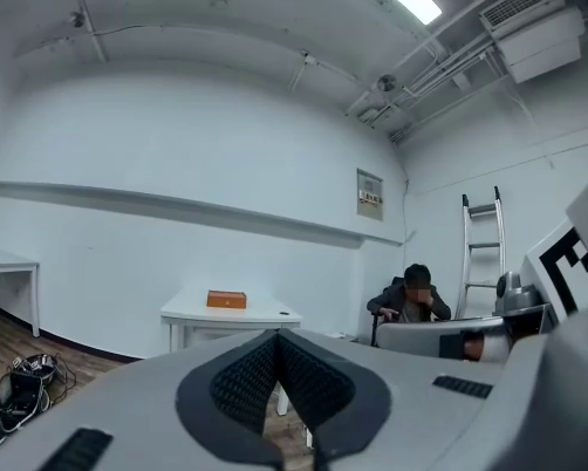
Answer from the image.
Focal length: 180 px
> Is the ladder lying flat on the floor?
No, it's upright against the wall.
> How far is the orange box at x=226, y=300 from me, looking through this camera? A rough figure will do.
1.0 metres
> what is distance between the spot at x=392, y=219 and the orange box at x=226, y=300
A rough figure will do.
2.2 metres
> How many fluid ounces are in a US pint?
16 US fluid ounces
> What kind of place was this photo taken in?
An indoor room with white walls and exposed ceiling pipes
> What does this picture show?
A wide-angle view from a robot or gripper camera shows a white-walled room with an orange-brown box on a white table, a person seated in a chair, and a ladder leaning against the wall.
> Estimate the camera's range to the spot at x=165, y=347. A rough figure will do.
0.7 metres
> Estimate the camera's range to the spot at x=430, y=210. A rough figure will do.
2.0 metres
